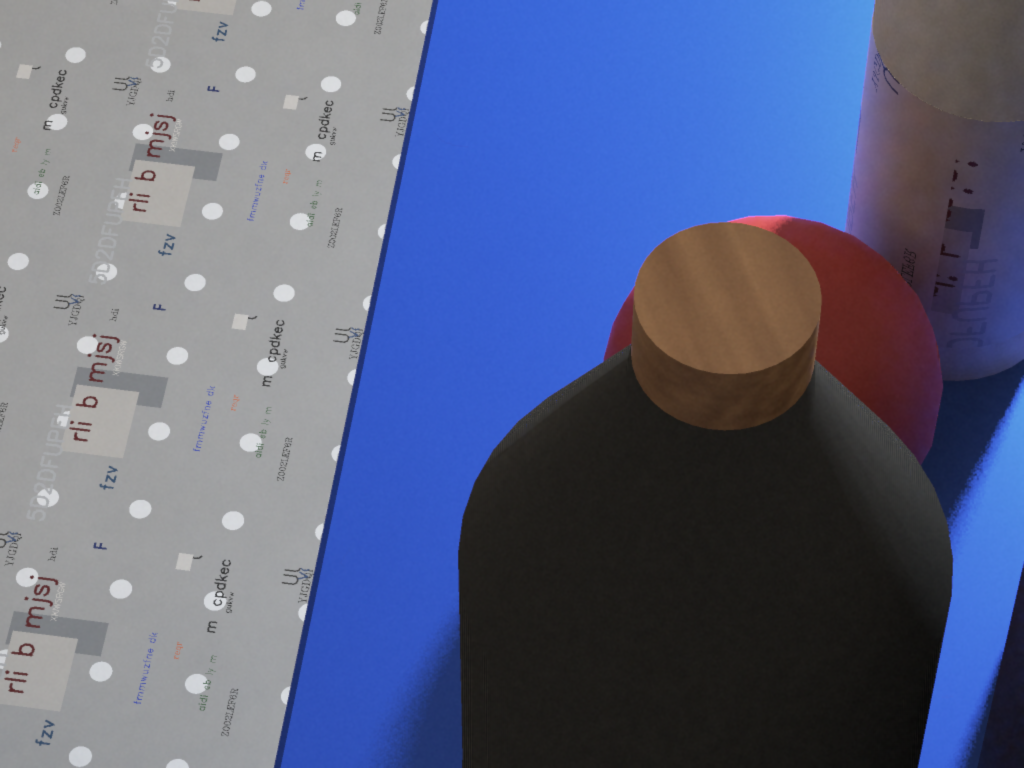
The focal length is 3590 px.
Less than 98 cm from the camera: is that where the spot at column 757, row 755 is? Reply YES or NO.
YES.

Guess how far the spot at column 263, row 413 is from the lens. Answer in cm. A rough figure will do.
199 cm.

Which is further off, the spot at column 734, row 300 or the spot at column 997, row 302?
The spot at column 997, row 302.

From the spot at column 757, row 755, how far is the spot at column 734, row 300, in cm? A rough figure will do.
9 cm.

